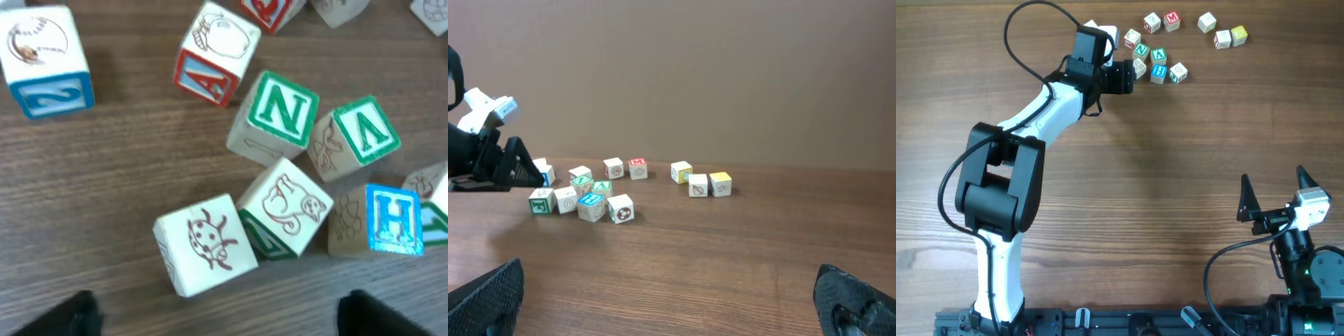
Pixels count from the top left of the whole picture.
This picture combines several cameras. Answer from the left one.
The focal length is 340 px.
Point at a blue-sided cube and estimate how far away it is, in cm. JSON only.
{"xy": [46, 60], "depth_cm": 12.6}
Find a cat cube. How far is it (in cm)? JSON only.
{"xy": [289, 203], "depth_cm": 13.6}
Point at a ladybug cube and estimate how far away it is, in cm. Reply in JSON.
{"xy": [206, 245], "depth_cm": 12.3}
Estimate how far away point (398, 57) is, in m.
0.224
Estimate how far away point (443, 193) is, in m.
0.162
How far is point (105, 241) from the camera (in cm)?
14.2
